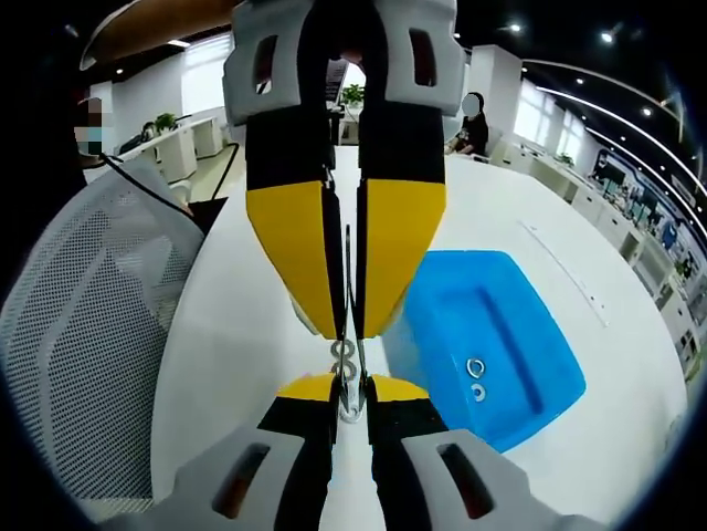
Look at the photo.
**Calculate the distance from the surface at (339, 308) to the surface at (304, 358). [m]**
~0.12 m

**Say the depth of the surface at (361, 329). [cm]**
~7 cm

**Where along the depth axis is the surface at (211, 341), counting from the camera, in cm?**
~17 cm

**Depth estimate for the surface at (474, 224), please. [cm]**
~36 cm

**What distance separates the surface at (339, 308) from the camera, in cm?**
~7 cm

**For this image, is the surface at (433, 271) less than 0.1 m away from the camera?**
no

